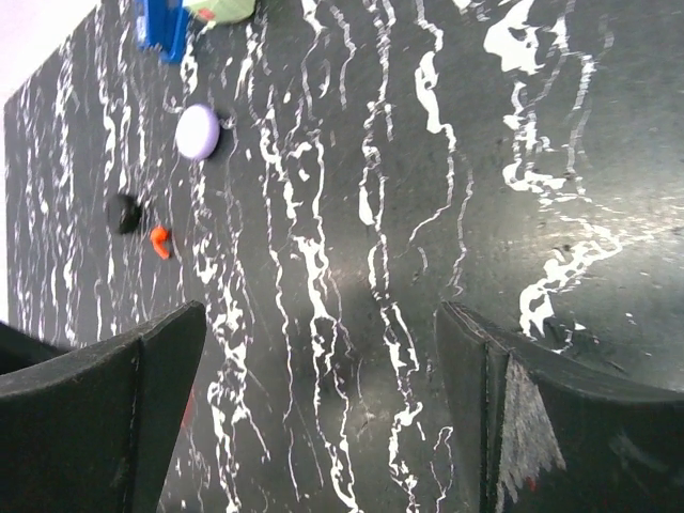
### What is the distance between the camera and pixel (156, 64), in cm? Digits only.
45.7

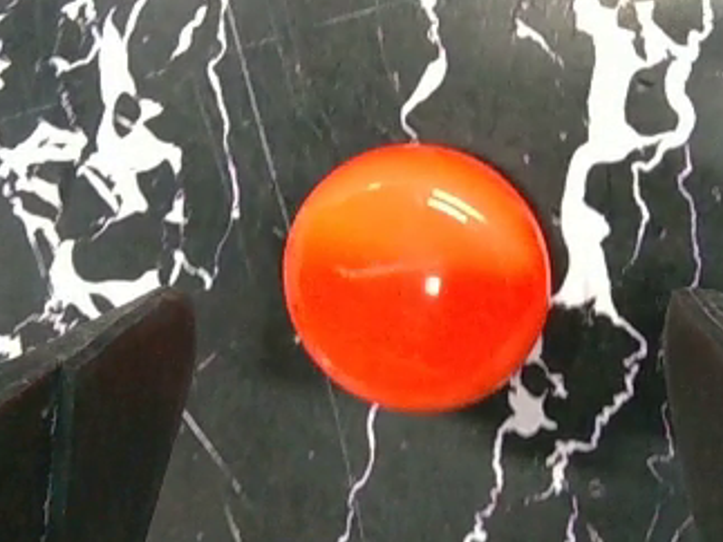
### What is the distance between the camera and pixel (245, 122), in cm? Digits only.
18.0

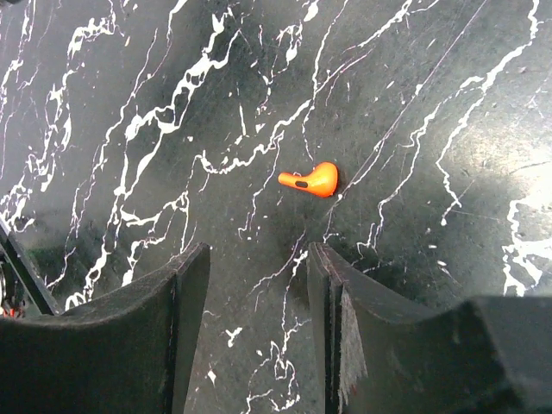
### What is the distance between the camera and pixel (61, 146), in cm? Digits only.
29.4

